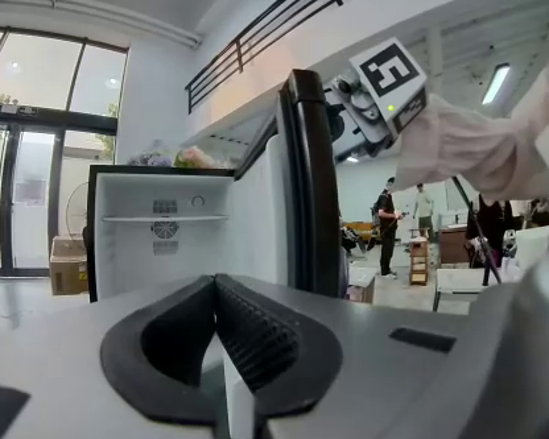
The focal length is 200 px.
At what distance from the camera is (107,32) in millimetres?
1814

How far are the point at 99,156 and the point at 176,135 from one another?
1516mm

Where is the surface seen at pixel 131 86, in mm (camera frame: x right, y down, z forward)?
(-2520, -2424, 2469)

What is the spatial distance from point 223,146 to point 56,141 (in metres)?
3.37

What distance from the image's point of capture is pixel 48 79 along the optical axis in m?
1.39

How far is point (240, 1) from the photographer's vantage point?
2.22 meters

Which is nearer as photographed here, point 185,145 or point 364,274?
point 364,274

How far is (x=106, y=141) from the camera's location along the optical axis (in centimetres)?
244.9

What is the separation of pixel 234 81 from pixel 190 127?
1292 mm

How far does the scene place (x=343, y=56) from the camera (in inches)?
58.33

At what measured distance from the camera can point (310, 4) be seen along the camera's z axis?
155.0cm

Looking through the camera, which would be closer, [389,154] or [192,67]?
[192,67]

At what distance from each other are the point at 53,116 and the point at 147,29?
261.1cm

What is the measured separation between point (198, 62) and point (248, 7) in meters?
1.64

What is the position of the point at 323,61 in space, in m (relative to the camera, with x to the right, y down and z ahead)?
(0.556, -1.420, 1.547)

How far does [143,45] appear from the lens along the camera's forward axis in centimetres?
245.5

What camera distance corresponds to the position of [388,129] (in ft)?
0.72

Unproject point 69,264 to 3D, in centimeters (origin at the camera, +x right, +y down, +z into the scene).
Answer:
(-234.4, 69.2, 159.4)

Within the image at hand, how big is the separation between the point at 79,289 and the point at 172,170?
263.0cm

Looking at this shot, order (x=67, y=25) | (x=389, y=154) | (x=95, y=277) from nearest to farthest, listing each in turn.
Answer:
(x=95, y=277) → (x=67, y=25) → (x=389, y=154)

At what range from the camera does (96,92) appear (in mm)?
2149

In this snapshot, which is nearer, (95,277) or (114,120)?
(95,277)

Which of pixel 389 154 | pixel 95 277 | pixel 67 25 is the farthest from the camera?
pixel 389 154
